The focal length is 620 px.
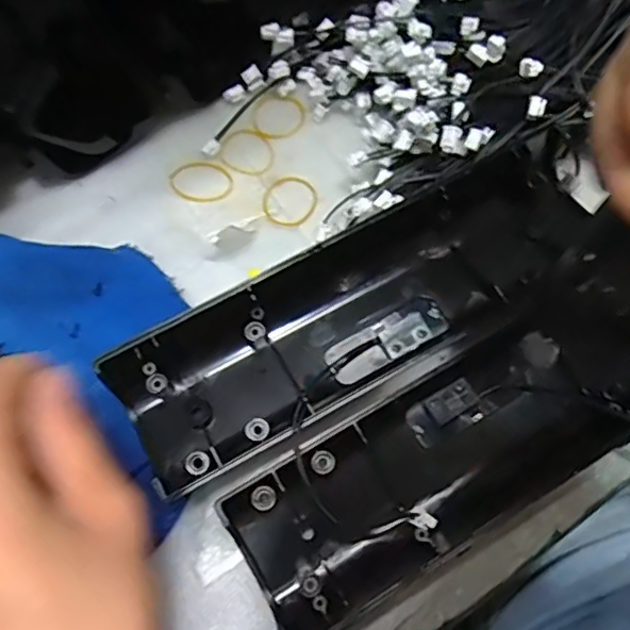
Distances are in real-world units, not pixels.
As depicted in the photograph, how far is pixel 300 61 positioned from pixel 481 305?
0.583ft

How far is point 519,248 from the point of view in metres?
0.312

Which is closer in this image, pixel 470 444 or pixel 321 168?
pixel 470 444

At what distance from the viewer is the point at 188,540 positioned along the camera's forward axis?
27.5cm

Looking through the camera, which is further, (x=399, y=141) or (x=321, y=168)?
(x=321, y=168)

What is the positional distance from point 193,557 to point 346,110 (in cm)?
24.9

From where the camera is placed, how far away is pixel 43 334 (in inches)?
11.99

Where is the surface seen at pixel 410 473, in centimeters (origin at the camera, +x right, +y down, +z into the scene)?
(4.3, 7.2, 28.2)

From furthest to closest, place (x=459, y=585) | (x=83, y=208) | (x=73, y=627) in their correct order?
(x=83, y=208) > (x=459, y=585) > (x=73, y=627)

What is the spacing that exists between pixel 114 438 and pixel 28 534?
118 mm

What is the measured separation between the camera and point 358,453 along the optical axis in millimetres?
282

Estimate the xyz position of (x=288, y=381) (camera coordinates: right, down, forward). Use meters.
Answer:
(-0.012, 0.031, 0.290)

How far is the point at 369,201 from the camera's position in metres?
0.308

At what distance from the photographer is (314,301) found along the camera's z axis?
1.025ft

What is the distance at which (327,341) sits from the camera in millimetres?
304

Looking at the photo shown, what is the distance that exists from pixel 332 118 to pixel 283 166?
1.68 inches

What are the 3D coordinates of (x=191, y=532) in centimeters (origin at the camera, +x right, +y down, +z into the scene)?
(-5.5, 9.7, 27.6)

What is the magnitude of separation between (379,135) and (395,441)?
150 millimetres

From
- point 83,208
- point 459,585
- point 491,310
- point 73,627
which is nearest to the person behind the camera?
point 73,627

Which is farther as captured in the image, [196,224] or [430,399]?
[196,224]

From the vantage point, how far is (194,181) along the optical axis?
1.112ft

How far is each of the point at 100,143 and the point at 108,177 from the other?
23 mm

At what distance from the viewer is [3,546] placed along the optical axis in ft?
0.529
